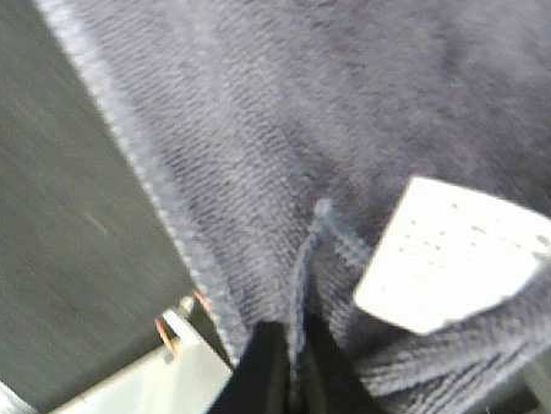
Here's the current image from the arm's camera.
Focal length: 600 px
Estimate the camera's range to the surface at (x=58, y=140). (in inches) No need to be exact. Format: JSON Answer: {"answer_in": 9}
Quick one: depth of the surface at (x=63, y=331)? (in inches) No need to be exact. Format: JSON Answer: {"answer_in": 10}
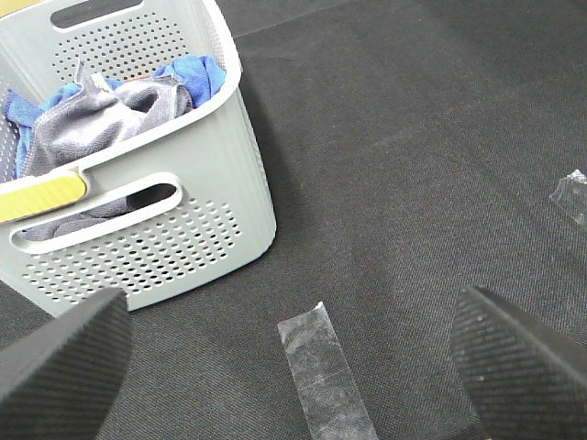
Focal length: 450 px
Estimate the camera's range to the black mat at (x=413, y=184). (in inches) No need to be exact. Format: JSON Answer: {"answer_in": 18}
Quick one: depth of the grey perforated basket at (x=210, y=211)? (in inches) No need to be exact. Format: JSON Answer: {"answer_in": 14}
